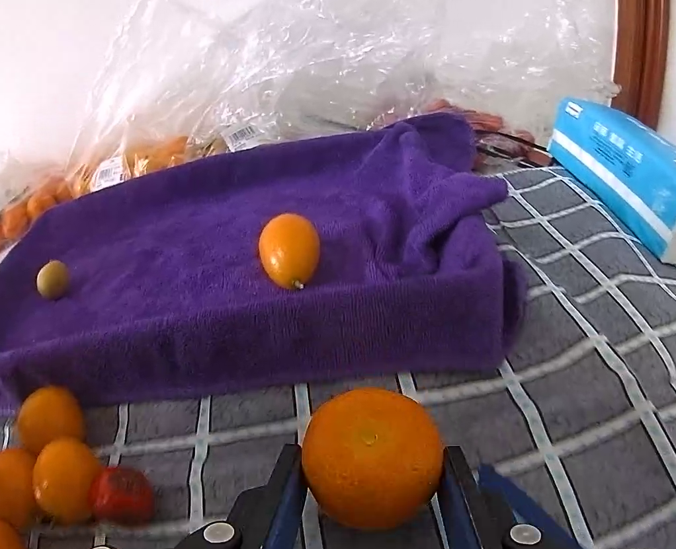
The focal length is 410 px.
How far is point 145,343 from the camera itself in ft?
0.487

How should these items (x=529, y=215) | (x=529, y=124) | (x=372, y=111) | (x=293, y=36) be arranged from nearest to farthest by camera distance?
(x=529, y=215)
(x=293, y=36)
(x=372, y=111)
(x=529, y=124)

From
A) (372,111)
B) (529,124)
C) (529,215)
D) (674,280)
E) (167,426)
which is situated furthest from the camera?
(529,124)

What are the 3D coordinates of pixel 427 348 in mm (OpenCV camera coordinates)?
(34, 28, 152)

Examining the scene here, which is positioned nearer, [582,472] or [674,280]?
[582,472]

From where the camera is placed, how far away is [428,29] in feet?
0.912

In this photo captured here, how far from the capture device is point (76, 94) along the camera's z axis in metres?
0.413

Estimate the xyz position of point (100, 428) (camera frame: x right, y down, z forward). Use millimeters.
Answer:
(-111, 64, 154)

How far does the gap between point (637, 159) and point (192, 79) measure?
405 millimetres

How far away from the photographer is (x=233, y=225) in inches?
10.84

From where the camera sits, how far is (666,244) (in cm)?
18.6

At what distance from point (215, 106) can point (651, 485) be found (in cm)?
41.2

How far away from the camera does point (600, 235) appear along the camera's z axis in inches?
8.28

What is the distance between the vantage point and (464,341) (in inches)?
5.89

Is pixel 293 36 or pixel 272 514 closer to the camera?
pixel 272 514

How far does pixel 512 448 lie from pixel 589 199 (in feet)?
0.657

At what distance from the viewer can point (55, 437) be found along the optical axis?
0.131 m

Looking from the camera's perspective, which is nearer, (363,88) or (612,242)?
(612,242)

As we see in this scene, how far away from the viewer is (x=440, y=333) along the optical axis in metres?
0.150

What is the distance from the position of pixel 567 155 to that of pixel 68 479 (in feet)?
1.220

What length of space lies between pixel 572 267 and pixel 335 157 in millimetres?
195

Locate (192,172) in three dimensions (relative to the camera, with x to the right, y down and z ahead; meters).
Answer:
(-0.119, -0.087, 0.315)

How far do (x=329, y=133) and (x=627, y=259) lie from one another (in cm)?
26.6
